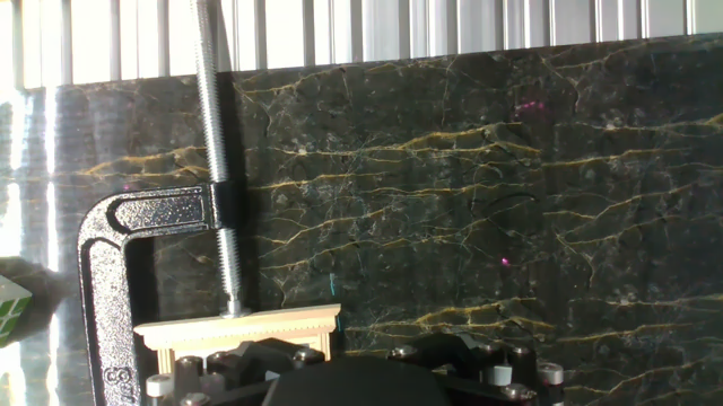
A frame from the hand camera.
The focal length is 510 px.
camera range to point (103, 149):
42.5 centimeters.
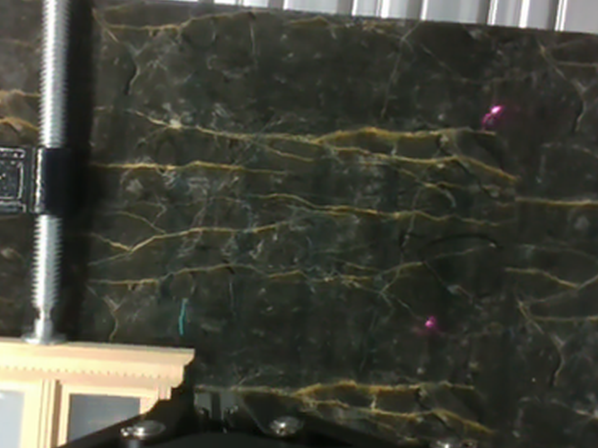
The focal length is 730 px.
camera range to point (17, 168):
39.6 centimeters.
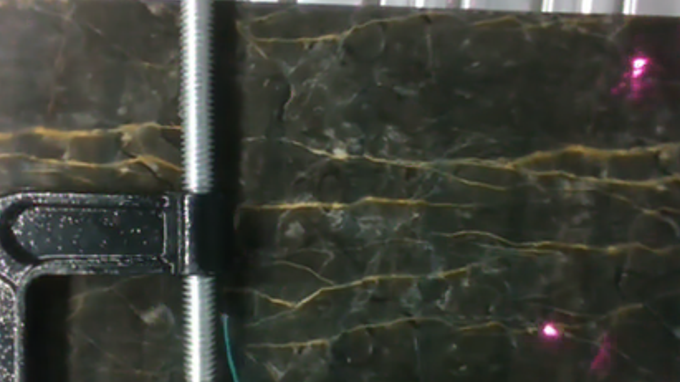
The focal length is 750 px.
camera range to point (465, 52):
36.8 centimeters.
